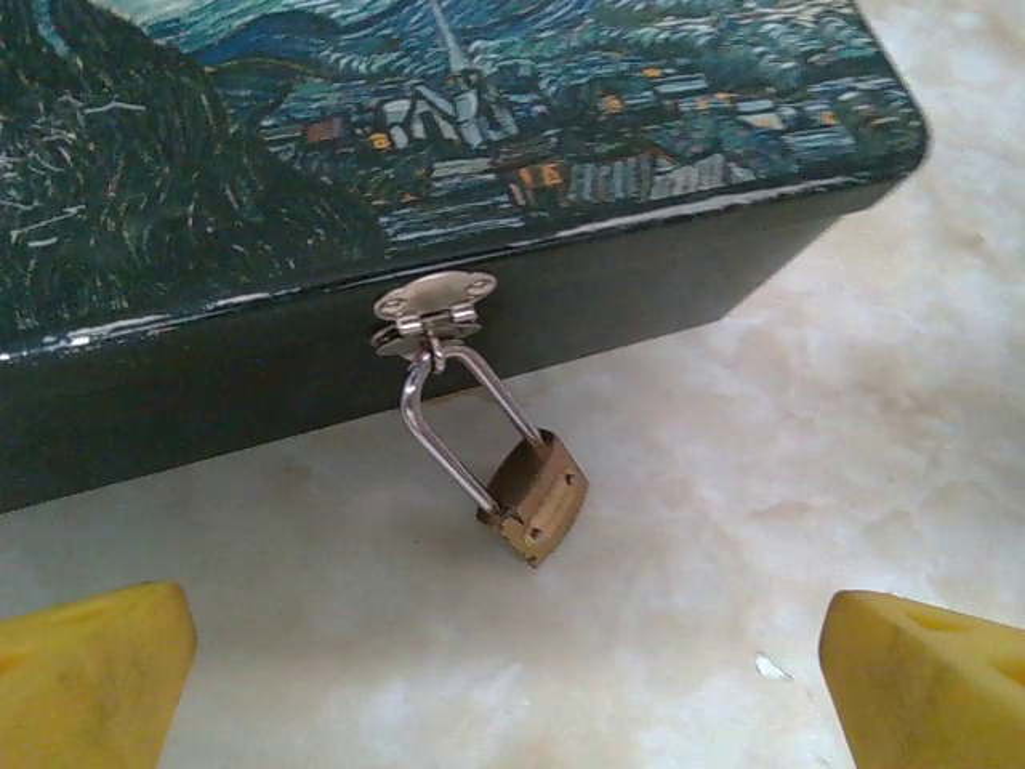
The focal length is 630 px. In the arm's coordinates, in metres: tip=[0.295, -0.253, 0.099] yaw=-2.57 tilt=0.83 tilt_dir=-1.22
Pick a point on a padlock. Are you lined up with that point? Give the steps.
Padlock: pixel (537, 499)
Where the gripper would land if it went straight down: (432, 620)
Offset right in the image ≈ 0.022 m
Offset up in the image ≈ 0.030 m
Image right, in the arm's axes = (cos(yaw), sin(yaw)) = (cos(-2.57), sin(-2.57)) = (-0.841, -0.541)
Image up, in the arm's axes = (-sin(yaw), cos(yaw)) = (0.541, -0.841)
Move = offset right × image right + offset up × image up = 0.022 × (-0.841, -0.541) + 0.030 × (0.541, -0.841) = (-0.002, -0.037) m
New position = tip + move = (0.295, -0.253) + (-0.002, -0.037) = (0.293, -0.290) m
Distance to move = √((-0.002)² + (-0.037)²) = 0.037 m
Lined up (within 0.02 m)? 0.037 ≥ 0.02, so no
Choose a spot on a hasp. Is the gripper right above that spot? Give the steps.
Hasp: pixel (434, 306)
Where the gripper would land if it went straight down: (432, 620)
Offset right in the image ≈ -0.012 m
Offset up in the image ≈ 0.055 m
Image right, in the arm's axes = (cos(yaw), sin(yaw)) = (cos(-2.57), sin(-2.57)) = (-0.841, -0.541)
Image up, in the arm's axes = (-sin(yaw), cos(yaw)) = (0.541, -0.841)
Move = offset right × image right + offset up × image up = -0.012 × (-0.841, -0.541) + 0.055 × (0.541, -0.841) = (0.040, -0.040) m
New position = tip + move = (0.295, -0.253) + (0.040, -0.040) = (0.335, -0.293) m
Distance to move = √(0.040² + (-0.040)²) = 0.057 m
Lined up (within 0.02 m)? 0.057 ≥ 0.02, so no
